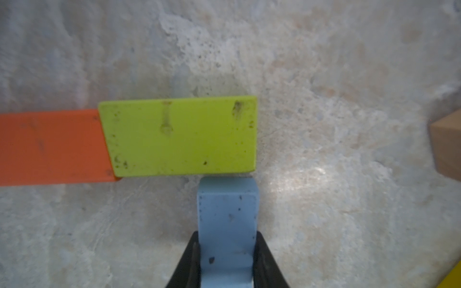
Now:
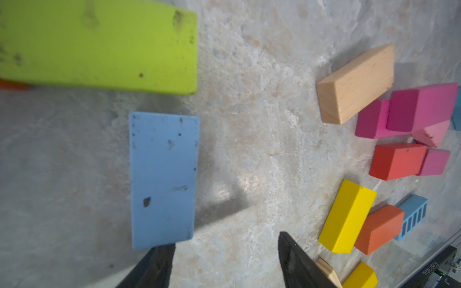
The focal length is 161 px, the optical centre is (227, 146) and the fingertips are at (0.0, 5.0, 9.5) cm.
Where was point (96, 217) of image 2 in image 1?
[175, 252]
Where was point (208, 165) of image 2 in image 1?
[267, 219]
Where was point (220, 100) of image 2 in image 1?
[282, 160]
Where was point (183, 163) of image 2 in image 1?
[242, 233]
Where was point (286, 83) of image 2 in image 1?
[373, 130]
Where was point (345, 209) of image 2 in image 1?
out of view
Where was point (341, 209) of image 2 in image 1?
out of view
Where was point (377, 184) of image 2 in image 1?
out of view
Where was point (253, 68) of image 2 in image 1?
[324, 121]
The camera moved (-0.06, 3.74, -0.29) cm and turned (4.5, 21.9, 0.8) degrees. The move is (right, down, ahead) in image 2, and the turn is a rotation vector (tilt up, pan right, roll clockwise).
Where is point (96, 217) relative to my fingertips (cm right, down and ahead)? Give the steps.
Match in image 1: (175, 252)
Lens distortion: small
With the camera's turn undone = (175, 252) rotated by (-4.5, -21.9, -0.8) degrees = (88, 303)
Disparity in y = 303 - 217 = 86 px
Pixels from centre = 303 - 146 = 157 px
Depth = (focal length * move down - pixels from centre * move ahead) / disparity = (161 * 3.74 - 157 * (-0.29)) / 86 = (602.14 - (-45.53)) / 86 = 647.67 / 86 = 7.5 cm
Right of the camera ~ -6.1 cm
Down from the camera ~ 3.1 cm
From the fingertips = (right, down, depth) - fingertips = (-6.1, 3.1, 7.5) - (0.0, 5.0, 9.5) = (-6.1, -1.9, -2.0) cm
Would closing now pinch that exact spot? no
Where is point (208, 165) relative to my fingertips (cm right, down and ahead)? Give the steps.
Match in image 1: (267, 219)
Lens distortion: small
With the camera's turn undone = (267, 219) rotated by (-4.5, -21.9, -0.8) degrees = (206, 233)
Disparity in y = 233 - 165 = 68 px
Pixels from centre = 233 - 146 = 87 px
Depth = (focal length * move down - pixels from centre * move ahead) / disparity = (161 * 3.74 - 87 * (-0.29)) / 68 = (602.14 - (-25.23)) / 68 = 627.37 / 68 = 9.2 cm
Right of the camera = (x - centre x) * depth / focal length = (208 - 227) * 9.2 / 161 = -1.1 cm
Down from the camera = (y - centre y) * depth / focal length = (165 - 146) * 9.2 / 161 = 1.1 cm
From the fingertips = (right, down, depth) - fingertips = (-1.1, 1.1, 9.2) - (0.0, 5.0, 9.5) = (-1.1, -3.9, -0.3) cm
Would closing now pinch that exact spot? no
